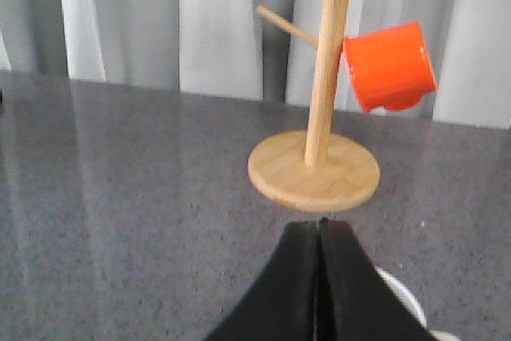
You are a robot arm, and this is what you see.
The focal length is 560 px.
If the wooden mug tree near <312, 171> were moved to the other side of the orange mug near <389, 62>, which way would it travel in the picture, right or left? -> Right.
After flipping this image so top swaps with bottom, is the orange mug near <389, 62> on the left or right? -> Right.
